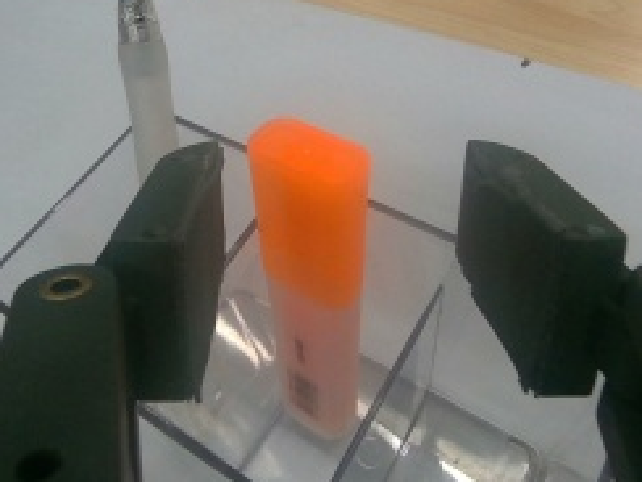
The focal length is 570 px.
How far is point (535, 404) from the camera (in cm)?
19.2
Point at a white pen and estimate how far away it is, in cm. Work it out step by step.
Location: (140, 51)
Edge pixels: (121, 75), (168, 69)
Span in pixels = sqrt((168 - 121)**2 + (75 - 69)**2) = 47 px
True span ~ 1.1 cm
Depth = focal length * true span / span in pixels = 570 * 1.1 / 47 = 13.3 cm
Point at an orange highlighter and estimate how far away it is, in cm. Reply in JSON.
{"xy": [309, 164], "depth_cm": 10.8}
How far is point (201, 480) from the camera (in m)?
0.191
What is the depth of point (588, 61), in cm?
30.5
